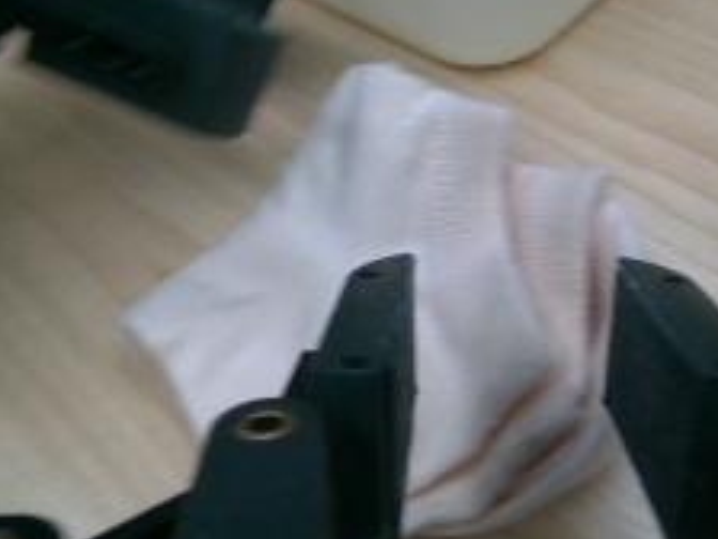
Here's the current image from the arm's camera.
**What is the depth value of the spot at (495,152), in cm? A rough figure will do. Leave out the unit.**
14

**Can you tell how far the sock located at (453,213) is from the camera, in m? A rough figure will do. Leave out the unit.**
0.13

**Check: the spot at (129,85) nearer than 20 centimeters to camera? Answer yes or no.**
Yes

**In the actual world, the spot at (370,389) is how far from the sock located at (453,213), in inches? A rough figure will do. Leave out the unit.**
3

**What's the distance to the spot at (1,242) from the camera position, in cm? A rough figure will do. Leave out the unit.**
20

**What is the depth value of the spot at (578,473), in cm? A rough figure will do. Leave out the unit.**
12

